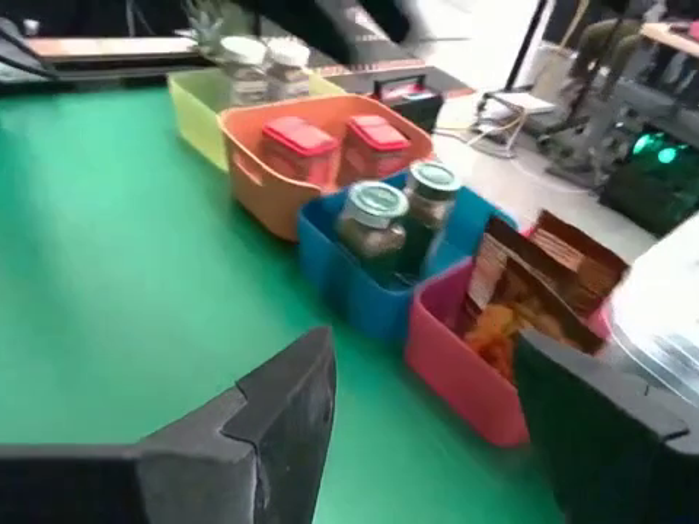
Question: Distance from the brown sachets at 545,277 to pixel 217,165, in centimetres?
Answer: Around 38.3 centimetres.

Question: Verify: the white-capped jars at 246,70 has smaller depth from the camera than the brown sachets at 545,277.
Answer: No.

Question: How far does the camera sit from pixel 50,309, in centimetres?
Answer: The depth is 35.9 centimetres.

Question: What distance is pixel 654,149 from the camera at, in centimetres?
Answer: 222.6 centimetres or so.

